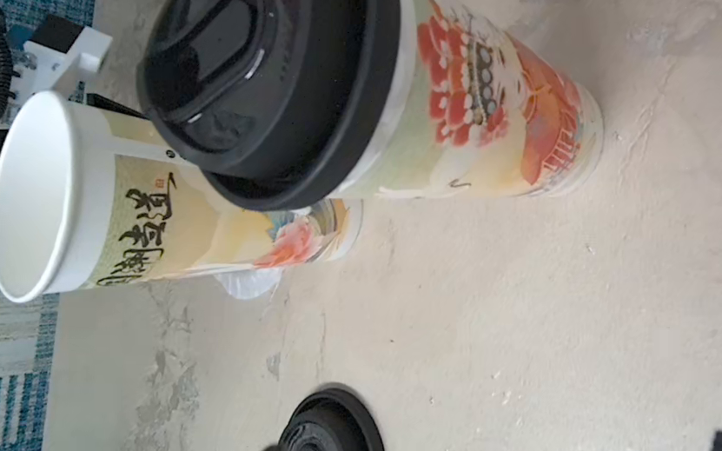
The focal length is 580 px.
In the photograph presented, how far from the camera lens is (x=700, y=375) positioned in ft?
0.781

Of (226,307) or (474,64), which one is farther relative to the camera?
(226,307)

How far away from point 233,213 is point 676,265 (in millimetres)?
222

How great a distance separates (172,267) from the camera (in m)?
0.325

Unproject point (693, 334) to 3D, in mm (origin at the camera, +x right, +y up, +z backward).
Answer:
(147, -46, -240)

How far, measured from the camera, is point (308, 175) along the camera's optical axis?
0.161 metres

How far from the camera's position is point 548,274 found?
0.295 m

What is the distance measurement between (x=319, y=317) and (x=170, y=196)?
0.153m

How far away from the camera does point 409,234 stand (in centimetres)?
36.8

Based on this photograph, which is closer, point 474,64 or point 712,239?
point 474,64

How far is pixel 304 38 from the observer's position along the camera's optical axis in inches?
5.75

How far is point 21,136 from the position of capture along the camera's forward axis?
0.324 meters

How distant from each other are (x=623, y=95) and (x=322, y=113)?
179 mm

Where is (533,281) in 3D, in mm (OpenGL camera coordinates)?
(91, -27, -302)

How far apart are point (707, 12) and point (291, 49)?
20.0 centimetres

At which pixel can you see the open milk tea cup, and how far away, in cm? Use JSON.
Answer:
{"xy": [112, 194], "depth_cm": 28.9}

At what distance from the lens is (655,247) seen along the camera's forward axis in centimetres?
25.3

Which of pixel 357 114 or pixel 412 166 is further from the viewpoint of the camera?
pixel 412 166
